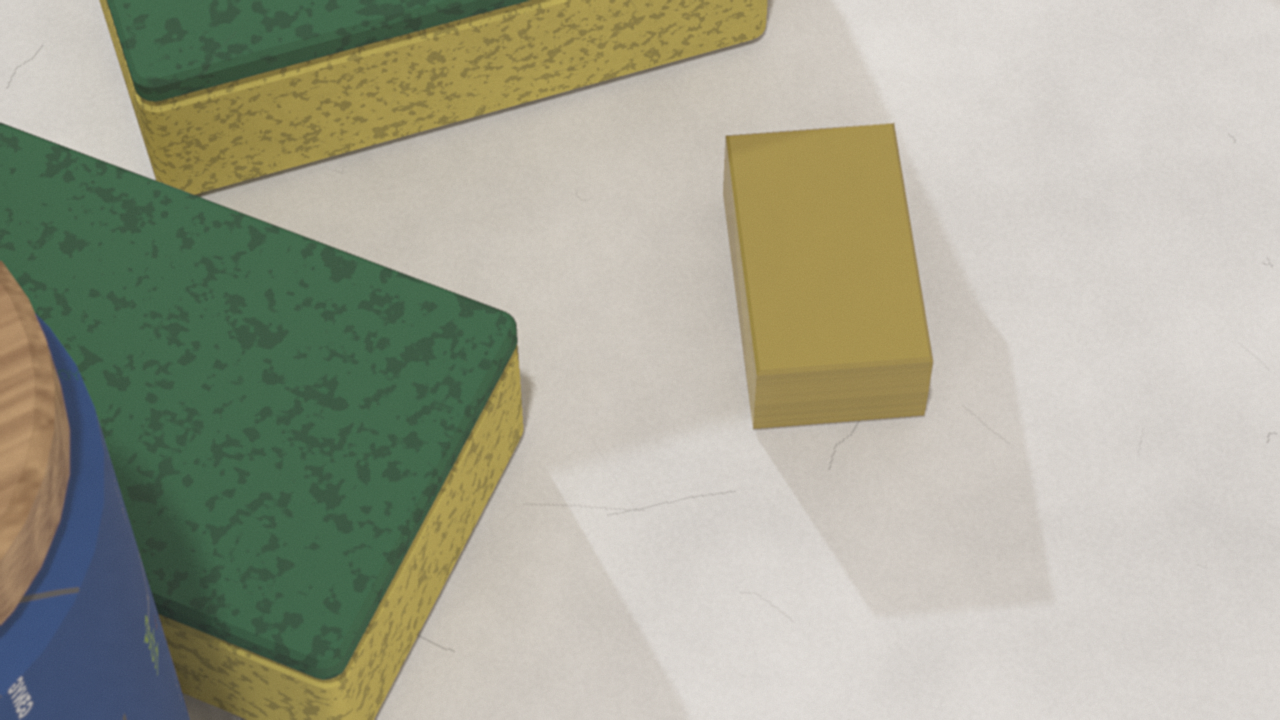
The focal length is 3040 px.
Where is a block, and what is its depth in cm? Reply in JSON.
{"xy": [826, 276], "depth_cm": 50.6}
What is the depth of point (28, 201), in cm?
49.3
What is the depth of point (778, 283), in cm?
50.5
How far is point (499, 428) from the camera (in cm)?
49.4
